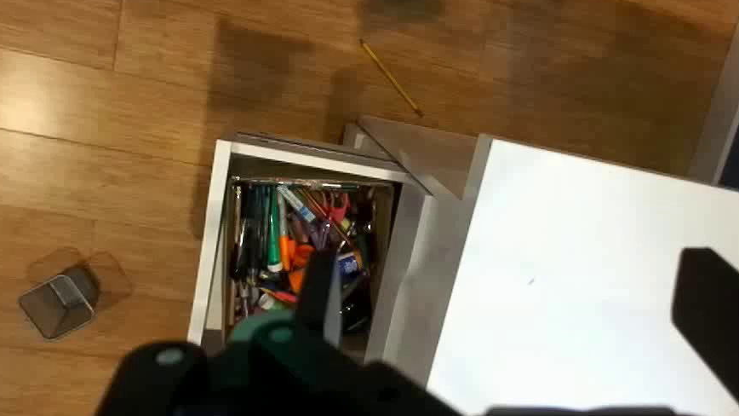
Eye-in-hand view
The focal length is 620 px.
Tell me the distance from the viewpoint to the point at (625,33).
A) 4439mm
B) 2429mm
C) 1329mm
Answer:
C) 1329mm
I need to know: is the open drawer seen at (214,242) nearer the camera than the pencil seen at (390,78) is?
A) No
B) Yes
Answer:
B) Yes
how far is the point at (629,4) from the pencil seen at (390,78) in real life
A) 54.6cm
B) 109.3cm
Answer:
A) 54.6cm
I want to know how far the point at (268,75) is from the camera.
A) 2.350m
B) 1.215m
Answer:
B) 1.215m
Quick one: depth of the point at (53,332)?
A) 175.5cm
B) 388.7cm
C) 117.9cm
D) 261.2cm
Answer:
C) 117.9cm
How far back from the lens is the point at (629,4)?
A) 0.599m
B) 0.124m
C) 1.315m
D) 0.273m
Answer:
C) 1.315m
